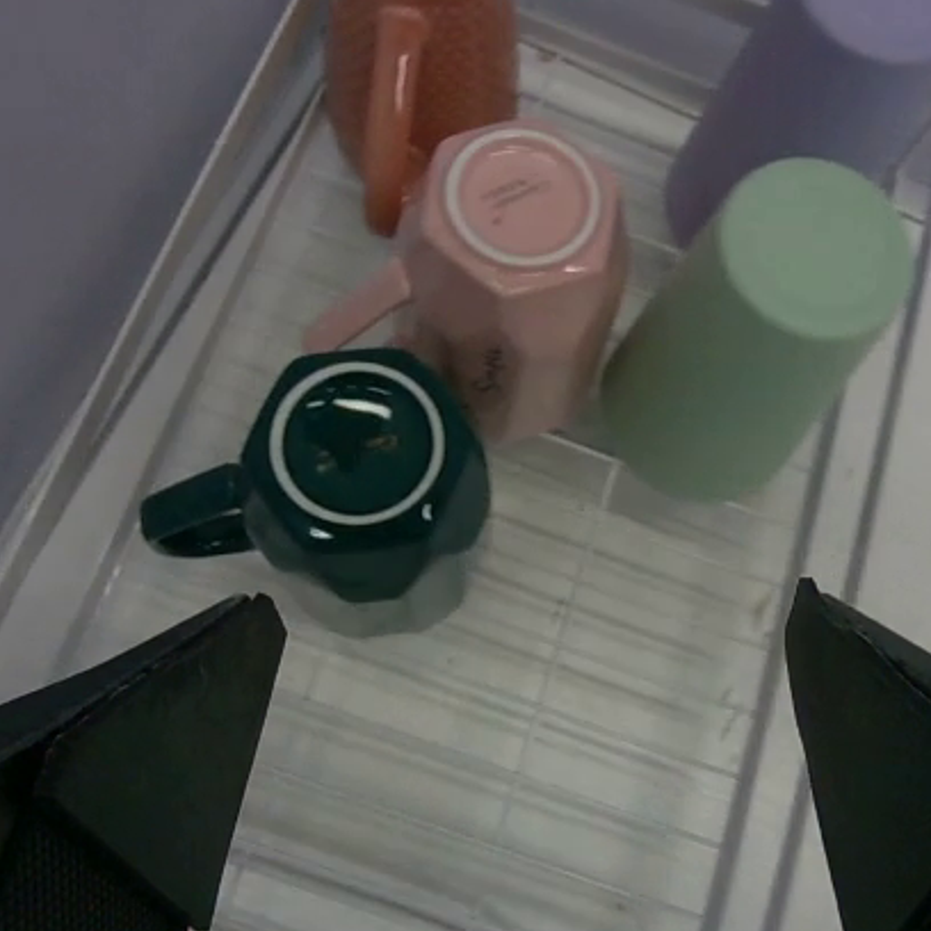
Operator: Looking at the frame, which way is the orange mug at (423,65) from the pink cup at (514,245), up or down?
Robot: up
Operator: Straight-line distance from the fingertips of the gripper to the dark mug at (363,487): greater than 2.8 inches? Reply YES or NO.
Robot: YES
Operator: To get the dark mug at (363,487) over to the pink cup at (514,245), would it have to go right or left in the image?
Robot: right
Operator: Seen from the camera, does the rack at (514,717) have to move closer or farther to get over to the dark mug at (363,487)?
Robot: closer
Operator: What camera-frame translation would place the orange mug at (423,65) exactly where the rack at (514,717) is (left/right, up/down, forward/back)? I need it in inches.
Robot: right 1.1, down 9.7, forward 2.7
